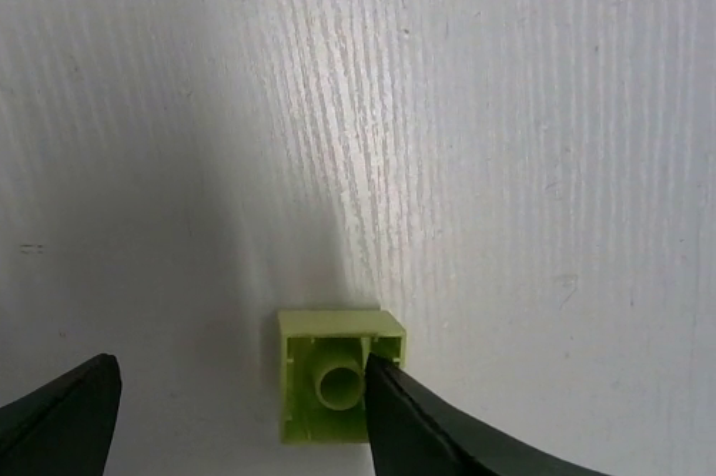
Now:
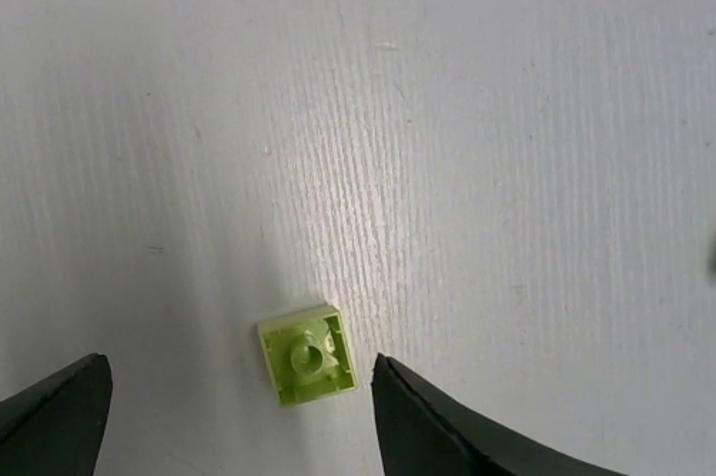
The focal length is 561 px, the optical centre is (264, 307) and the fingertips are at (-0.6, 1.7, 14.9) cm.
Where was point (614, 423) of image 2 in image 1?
[688, 453]
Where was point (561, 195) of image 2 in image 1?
[637, 140]
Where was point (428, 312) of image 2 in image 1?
[435, 319]
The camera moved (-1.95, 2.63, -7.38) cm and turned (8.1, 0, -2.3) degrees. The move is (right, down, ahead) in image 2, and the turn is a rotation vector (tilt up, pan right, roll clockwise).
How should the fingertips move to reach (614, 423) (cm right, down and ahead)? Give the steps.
Match in image 1: (688, 453)
Lens distortion: small
Without the rotation = (688, 453) rotated by (-8.1, 0, 2.3) degrees = (702, 560)
Shift in y = 560 - 423 = 137 px
Pixels from centre = 560 - 307 = 253 px
Depth = (focal length * move down - pixels from centre * move ahead) / shift = (561 * 2.63 - 253 * (-7.38)) / 137 = (1475.43 - (-1867.14)) / 137 = 3342.57 / 137 = 24.4 cm
Right of the camera: about 15.4 cm
Down from the camera: about 5.2 cm
Offset = (right, down, depth) - fingertips = (15.4, 5.2, 24.4) - (-0.6, 1.7, 14.9) = (16.0, 3.5, 9.5) cm
Between the fingers? no
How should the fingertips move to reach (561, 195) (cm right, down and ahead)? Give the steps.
Match in image 1: (637, 140)
Lens distortion: small
Without the rotation = (637, 140) rotated by (-8.1, 0, 2.3) degrees = (631, 238)
Shift in x = 631 - 561 = 70 px
Pixels from centre = 631 - 264 = 367 px
Depth = (focal length * move right - pixels from centre * move ahead) / shift = (561 * (-1.95) - 367 * (-7.38)) / 70 = (-1093.95 - (-2708.46)) / 70 = 1614.51 / 70 = 23.1 cm
Right of the camera: about 12.4 cm
Down from the camera: about -4.7 cm
Offset = (right, down, depth) - fingertips = (12.4, -4.7, 23.1) - (-0.6, 1.7, 14.9) = (13.0, -6.4, 8.2) cm
Between the fingers? no
